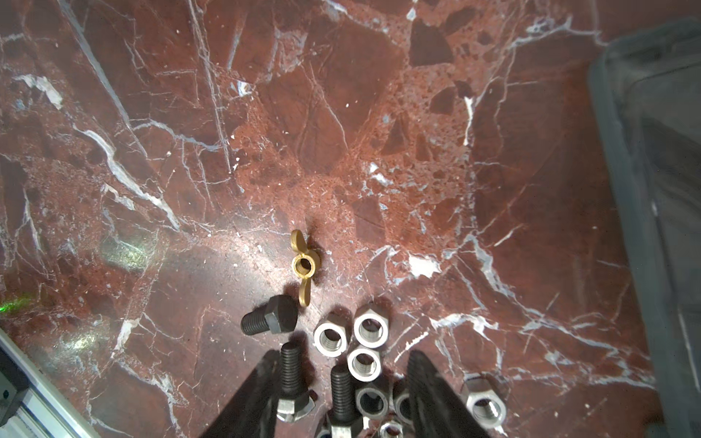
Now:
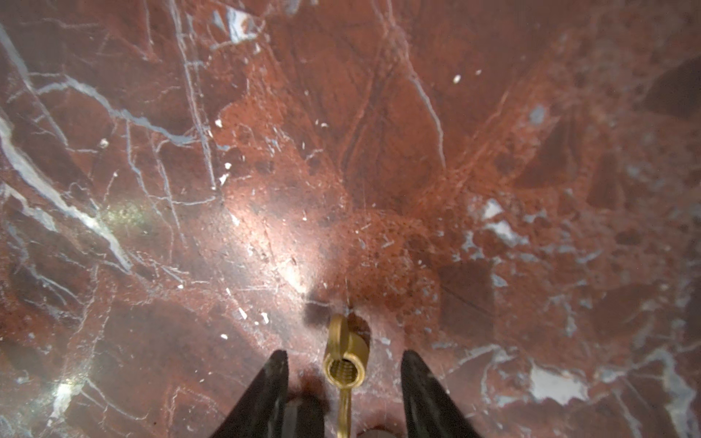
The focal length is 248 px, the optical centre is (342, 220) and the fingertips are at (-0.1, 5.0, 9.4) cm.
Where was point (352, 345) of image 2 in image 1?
[308, 252]
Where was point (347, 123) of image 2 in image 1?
[298, 131]
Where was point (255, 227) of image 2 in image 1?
[253, 192]
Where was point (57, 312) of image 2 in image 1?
[128, 266]
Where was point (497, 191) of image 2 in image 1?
[374, 158]
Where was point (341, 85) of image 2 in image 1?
[293, 112]
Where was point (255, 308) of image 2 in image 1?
[254, 242]
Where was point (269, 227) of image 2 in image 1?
[260, 191]
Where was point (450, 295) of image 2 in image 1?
[359, 218]
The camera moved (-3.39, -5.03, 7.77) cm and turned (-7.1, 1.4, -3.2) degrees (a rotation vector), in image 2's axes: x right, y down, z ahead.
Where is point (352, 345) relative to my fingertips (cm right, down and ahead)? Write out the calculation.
Match in image 1: (308, 252)
Lens distortion: small
Without the rotation = (308, 252) rotated by (7.1, -1.4, 3.2) degrees = (301, 219)
Parallax in y = 219 - 345 = -126 px
Pixels from centre = 219 - 220 = -1 px
Depth = (focal length × move down - pixels from centre × move ahead) / parallax = (248 × (-5.03) - (-1) × 7.77) / (-126) = (-1247.44 - (-7.77)) / (-126) = -1239.67 / (-126) = 9.8 cm
Right of the camera ≈ 0.4 cm
Down from the camera ≈ 4.6 cm
Offset = (right, down, depth) - fingertips = (0.4, 4.6, 9.8) - (-0.1, 5.0, 9.4) = (0.5, -0.4, 0.4) cm
Between the fingers? maybe
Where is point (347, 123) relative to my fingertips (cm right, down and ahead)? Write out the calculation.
Match in image 1: (298, 131)
Lens distortion: small
Without the rotation = (298, 131) rotated by (7.1, -1.4, 3.2) degrees = (295, 91)
Parallax in x = 295 - 347 = -52 px
Pixels from centre = 295 - 342 = -47 px
Depth = (focal length × move right - pixels from centre × move ahead) / parallax = (248 × (-3.39) - (-47) × 7.77) / (-52) = (-840.72 - (-365.19)) / (-52) = -475.53 / (-52) = 9.1 cm
Right of the camera ≈ 0.2 cm
Down from the camera ≈ -3.4 cm
Offset = (right, down, depth) - fingertips = (0.2, -3.4, 9.1) - (-0.1, 5.0, 9.4) = (0.3, -8.4, -0.3) cm
Between the fingers? no
